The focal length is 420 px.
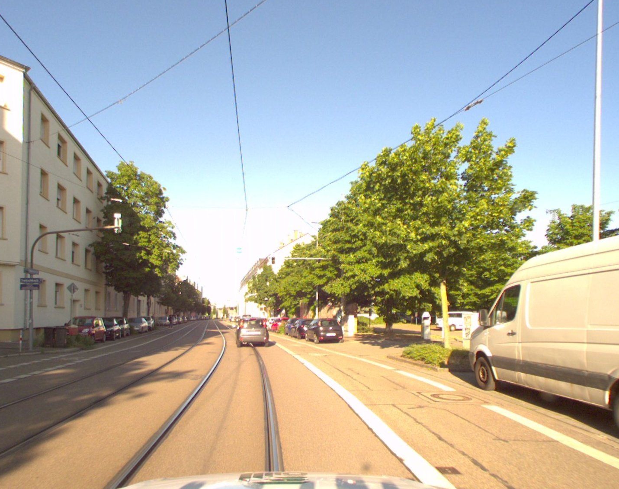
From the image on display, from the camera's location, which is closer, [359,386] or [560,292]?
[560,292]

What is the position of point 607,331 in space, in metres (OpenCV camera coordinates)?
(3.83, 1.15, 5.76)

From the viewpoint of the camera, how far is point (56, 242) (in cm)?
2651

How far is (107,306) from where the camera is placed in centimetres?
3819

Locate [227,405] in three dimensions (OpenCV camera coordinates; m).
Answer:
(-1.43, 2.74, 6.85)

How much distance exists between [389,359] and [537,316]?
804cm

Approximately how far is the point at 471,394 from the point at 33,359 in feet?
43.8

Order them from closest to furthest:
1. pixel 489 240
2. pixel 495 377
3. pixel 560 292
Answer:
pixel 560 292, pixel 495 377, pixel 489 240

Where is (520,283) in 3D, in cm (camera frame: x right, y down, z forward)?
(371, 73, 791)

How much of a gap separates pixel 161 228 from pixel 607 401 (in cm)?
3257

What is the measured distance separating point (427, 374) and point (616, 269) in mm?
5981

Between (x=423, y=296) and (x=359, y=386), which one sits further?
(x=423, y=296)

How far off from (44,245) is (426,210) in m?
22.1

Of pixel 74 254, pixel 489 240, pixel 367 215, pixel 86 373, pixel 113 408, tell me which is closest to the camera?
pixel 113 408

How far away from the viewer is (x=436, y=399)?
7.39 meters

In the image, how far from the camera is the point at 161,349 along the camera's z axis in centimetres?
1825

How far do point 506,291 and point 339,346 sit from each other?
46.5 ft

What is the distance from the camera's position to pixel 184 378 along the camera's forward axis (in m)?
9.64

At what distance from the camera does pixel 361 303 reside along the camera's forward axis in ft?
119

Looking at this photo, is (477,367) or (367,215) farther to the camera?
(367,215)

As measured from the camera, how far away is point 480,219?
11.7 meters

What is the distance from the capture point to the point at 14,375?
9.24 m

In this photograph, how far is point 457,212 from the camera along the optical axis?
484 inches
